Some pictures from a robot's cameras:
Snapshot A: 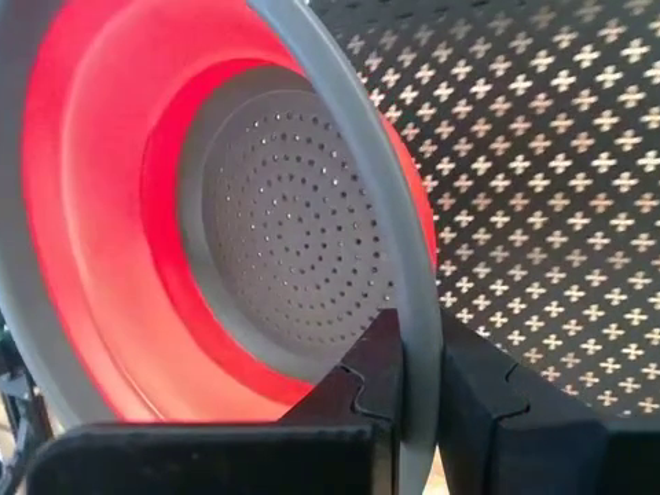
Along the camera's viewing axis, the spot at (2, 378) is 74.8 cm out.
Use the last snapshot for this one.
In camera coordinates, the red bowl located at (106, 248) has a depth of 18.7 cm.
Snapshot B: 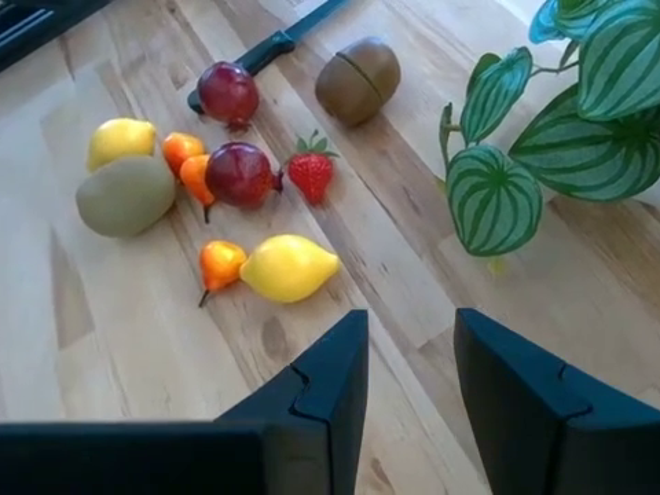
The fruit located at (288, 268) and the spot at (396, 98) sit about 16.6 cm from each other.
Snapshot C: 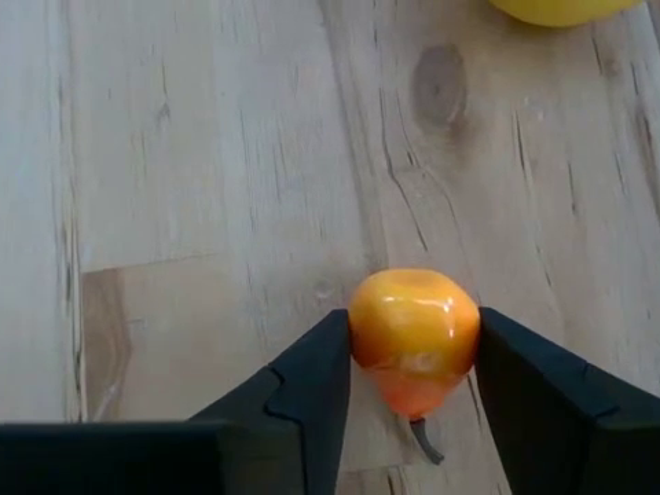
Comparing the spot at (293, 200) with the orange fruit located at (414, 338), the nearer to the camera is the orange fruit located at (414, 338).
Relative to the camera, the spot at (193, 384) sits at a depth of 12.8 cm.
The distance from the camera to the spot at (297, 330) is 12.6 cm.
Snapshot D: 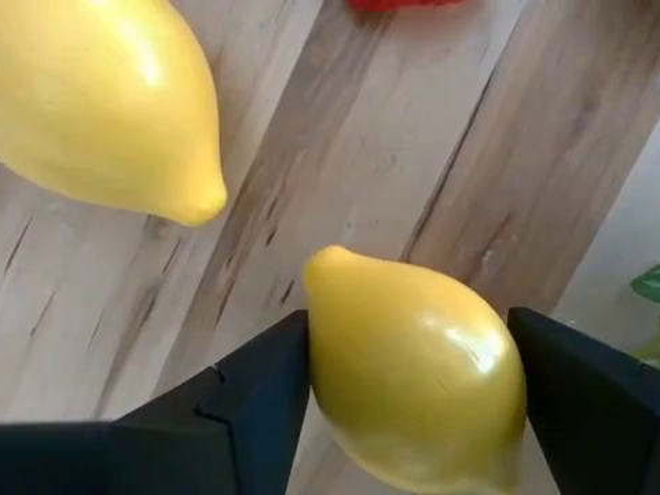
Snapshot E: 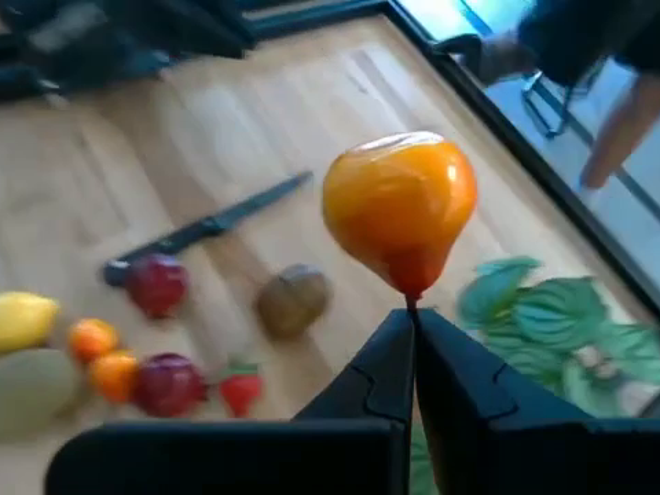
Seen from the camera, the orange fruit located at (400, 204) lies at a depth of 9.3 cm.
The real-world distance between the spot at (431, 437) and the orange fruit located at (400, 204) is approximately 4.7 cm.
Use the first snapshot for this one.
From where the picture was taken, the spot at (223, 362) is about 18.0 cm away.
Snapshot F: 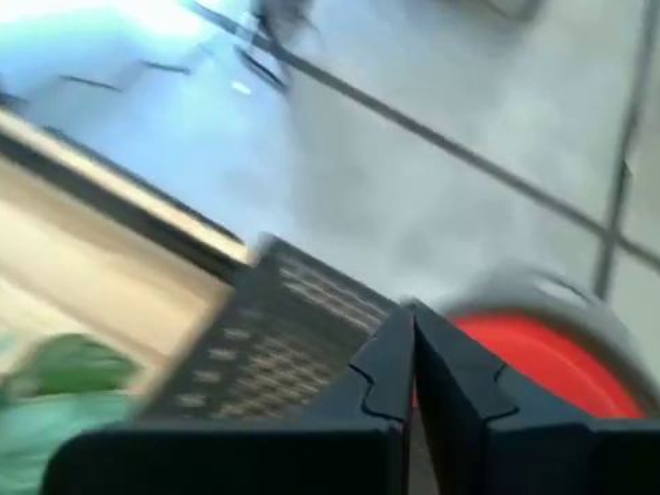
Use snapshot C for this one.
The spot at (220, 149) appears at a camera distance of 13.7 cm.
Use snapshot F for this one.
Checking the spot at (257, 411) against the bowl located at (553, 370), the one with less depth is the bowl located at (553, 370).
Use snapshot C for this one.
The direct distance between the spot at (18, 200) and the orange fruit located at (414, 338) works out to 12.7 cm.
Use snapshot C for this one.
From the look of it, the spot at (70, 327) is 13.5 cm from the camera.
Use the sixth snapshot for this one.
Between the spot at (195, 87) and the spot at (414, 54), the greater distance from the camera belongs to the spot at (414, 54).
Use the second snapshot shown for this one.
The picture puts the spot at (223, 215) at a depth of 35.5 cm.
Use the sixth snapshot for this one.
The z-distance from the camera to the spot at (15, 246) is 43.5 cm.
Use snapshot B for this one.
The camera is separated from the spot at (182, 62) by 44.1 cm.
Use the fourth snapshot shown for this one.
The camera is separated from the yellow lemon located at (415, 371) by 7.9 cm.
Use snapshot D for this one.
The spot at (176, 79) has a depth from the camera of 8.6 cm.
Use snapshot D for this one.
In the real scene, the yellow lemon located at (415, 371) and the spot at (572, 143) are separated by 7.2 cm, point to point.
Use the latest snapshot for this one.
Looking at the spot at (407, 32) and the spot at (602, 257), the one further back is the spot at (407, 32).
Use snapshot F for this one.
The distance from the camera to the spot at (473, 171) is 178.6 cm.
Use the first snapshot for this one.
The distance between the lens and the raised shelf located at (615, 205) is 16.9 cm.
